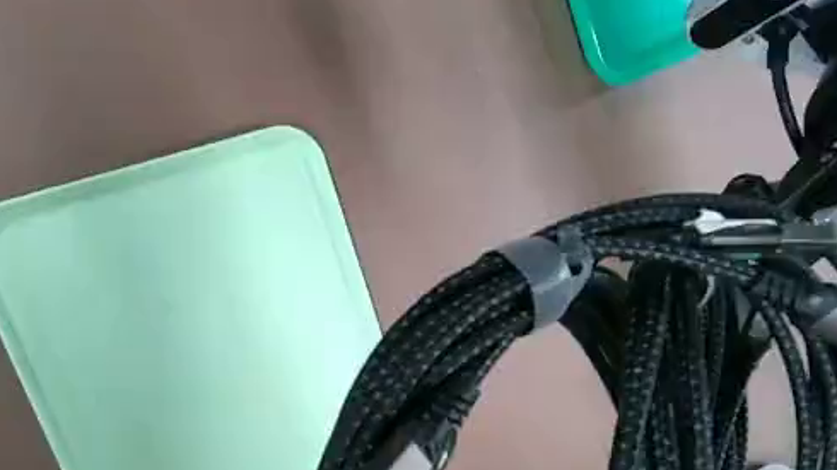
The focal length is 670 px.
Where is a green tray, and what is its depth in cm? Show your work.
Pixel: (180, 305)
Opposite edges: (43, 429), (366, 290)
Apparent size = sqrt((366 - 43)^2 + (429 - 290)^2) = 352 px
Actual size: about 27.1 cm
Depth = focal length * actual size / apparent size = 670 * 27.1 / 352 = 51.6 cm
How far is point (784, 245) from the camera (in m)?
0.160
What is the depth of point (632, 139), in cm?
68.4
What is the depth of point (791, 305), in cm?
16.3
